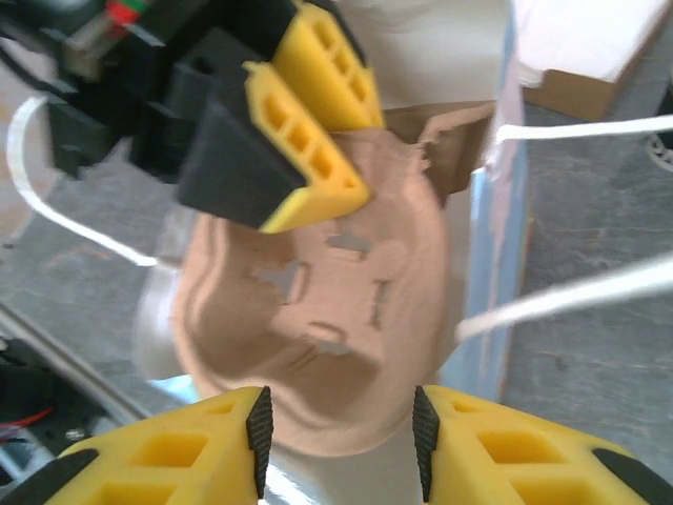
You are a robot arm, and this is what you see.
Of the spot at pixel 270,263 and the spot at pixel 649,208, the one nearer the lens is the spot at pixel 270,263.
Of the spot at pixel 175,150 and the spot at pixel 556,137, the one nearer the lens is the spot at pixel 175,150.
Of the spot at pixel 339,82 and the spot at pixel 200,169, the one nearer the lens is the spot at pixel 200,169.
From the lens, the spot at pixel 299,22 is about 140mm away.
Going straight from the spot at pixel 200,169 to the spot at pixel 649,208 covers 409mm.
